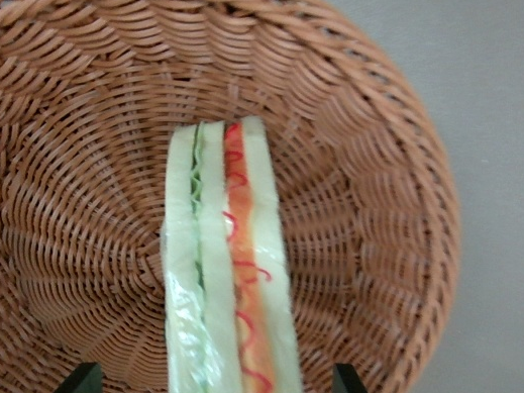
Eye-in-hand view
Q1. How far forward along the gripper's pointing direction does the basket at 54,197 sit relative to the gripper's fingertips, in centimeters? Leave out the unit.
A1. 8

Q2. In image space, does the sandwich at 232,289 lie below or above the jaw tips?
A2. above

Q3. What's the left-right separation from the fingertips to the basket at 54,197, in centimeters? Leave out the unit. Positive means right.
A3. -10

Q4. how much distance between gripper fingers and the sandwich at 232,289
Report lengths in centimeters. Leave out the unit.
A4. 4

